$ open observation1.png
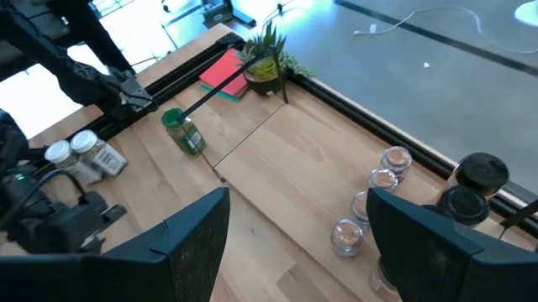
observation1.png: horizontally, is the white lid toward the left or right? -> left
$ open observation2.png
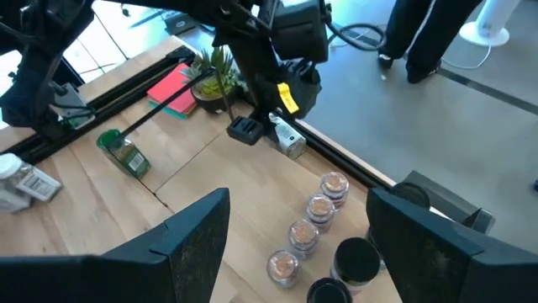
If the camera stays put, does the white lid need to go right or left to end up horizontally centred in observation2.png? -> right
